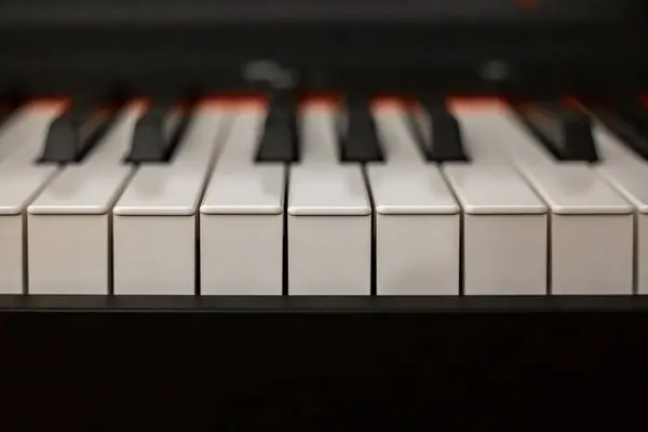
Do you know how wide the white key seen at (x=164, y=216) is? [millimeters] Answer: Close to 24 mm.
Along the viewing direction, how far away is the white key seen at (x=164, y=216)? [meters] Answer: Around 0.50 m.
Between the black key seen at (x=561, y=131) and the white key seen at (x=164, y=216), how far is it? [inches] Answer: Roughly 6 in in a straight line.
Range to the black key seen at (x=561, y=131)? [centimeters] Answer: It's roughly 58 cm from the lens.
